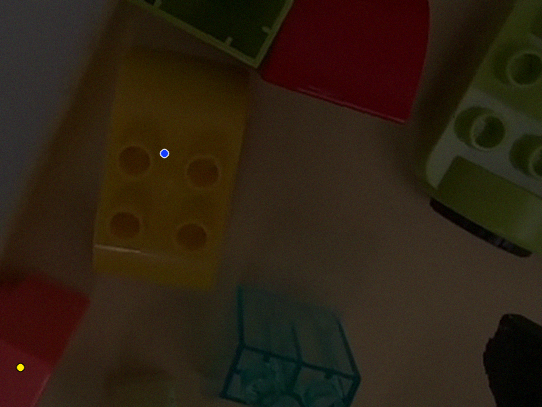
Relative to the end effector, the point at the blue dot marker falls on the left.
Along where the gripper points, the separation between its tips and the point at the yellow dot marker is 27 mm.
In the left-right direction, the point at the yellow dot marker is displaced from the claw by 50 mm to the left.
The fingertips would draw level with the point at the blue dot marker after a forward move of 48 mm.
